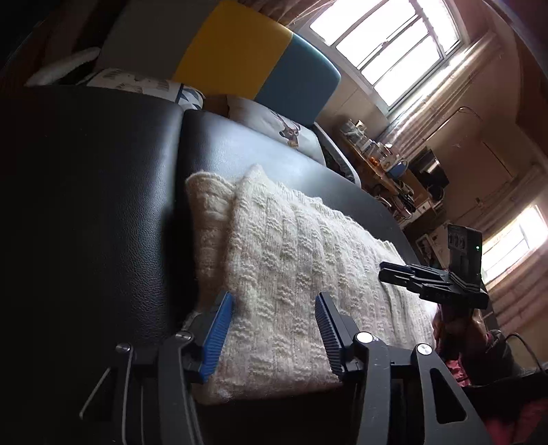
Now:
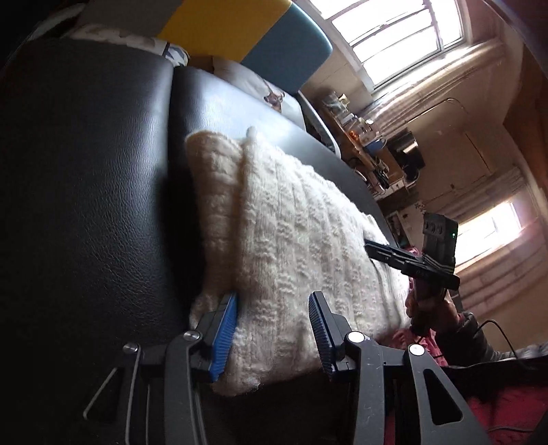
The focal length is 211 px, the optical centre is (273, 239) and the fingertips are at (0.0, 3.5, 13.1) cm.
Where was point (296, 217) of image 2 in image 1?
[282, 247]
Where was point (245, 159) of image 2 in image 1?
[236, 196]
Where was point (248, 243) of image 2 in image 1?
[234, 265]
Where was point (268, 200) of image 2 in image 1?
[254, 231]
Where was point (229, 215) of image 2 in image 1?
[218, 247]
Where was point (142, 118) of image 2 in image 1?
[151, 162]
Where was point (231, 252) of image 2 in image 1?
[217, 277]
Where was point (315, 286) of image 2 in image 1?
[300, 312]
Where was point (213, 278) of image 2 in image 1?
[202, 299]
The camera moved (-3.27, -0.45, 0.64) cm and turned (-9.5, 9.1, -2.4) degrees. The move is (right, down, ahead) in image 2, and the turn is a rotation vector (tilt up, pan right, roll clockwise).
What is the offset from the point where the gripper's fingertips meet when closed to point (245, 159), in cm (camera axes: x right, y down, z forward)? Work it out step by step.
Same point in image 1: (236, 196)
Lens distortion: small
Corrected for the turn = (236, 196) rotated by (9.5, -9.1, 2.4) degrees = (200, 153)
Shift in x = 200 - 245 = -45 px
Pixels from centre = 200 - 273 = -73 px
Depth = (focal length · move right - pixels from centre · move ahead) / shift = (211 · (-3.27) - (-73) · 0.64) / (-45) = (-689.97 - (-46.72)) / (-45) = -643.25 / (-45) = 14.3 cm
Right of the camera ≈ -2.0 cm
Down from the camera ≈ -5.7 cm
From the fingertips = (right, down, depth) - fingertips = (-2.0, -5.7, 14.3) - (0.0, 3.5, 13.1) = (-2.0, -9.2, 1.2) cm
Between the fingers? no
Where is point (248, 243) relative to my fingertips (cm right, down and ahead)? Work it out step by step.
Same point in image 1: (234, 265)
Lens distortion: small
Corrected for the turn = (234, 265) rotated by (9.5, -9.1, 2.4) degrees = (198, 228)
Shift in x = 198 - 248 = -50 px
Pixels from centre = 198 - 273 = -75 px
Depth = (focal length · move right - pixels from centre · move ahead) / shift = (211 · (-3.27) - (-75) · 0.64) / (-50) = (-689.97 - (-48)) / (-50) = -641.97 / (-50) = 12.8 cm
Right of the camera = (x - centre x) · depth / focal length = (248 - 273) · 12.8 / 211 = -1.5 cm
Down from the camera = (y - centre y) · depth / focal length = (243 - 239) · 12.8 / 211 = 0.2 cm
From the fingertips = (right, down, depth) - fingertips = (-1.5, 0.2, 12.8) - (0.0, 3.5, 13.1) = (-1.5, -3.3, -0.3) cm
Between the fingers? no
